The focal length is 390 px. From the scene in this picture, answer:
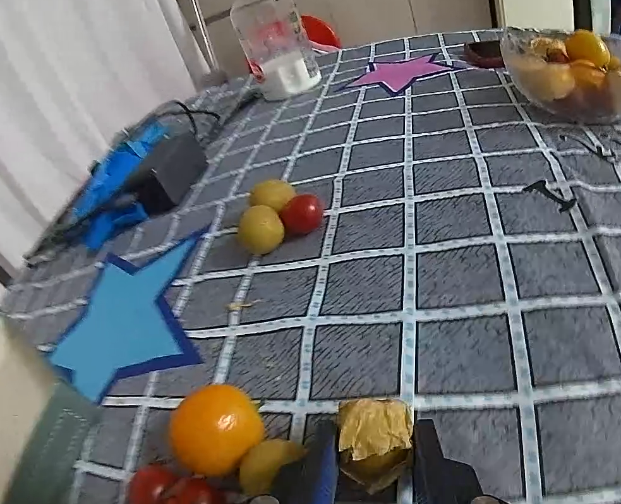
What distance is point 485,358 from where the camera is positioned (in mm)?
128

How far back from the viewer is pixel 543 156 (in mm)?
198

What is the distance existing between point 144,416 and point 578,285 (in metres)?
0.207

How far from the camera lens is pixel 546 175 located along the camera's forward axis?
18.6 cm

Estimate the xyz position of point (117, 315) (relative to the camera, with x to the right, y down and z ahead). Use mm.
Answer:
(-129, 35, 234)

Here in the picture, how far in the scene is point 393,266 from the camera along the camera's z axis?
0.177 meters

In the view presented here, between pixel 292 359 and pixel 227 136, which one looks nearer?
pixel 292 359

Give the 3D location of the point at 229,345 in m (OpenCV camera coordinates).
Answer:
(-0.040, 0.043, 0.179)

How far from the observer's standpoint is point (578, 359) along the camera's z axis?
0.367ft

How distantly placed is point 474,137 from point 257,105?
0.893 feet

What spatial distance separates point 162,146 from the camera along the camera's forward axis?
0.318m

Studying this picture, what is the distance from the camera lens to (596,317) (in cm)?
12.0

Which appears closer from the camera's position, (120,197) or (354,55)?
(120,197)

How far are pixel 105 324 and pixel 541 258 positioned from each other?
10.13 inches

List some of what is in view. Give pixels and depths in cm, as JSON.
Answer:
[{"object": "yellow fruit", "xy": [264, 462], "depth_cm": 10.9}, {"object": "plastic bottle", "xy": [274, 48], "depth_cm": 37.4}, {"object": "tomato", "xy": [304, 215], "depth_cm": 21.0}]

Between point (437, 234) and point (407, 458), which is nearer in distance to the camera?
point (407, 458)

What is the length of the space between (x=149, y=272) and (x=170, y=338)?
0.245 ft

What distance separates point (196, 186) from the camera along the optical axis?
323mm
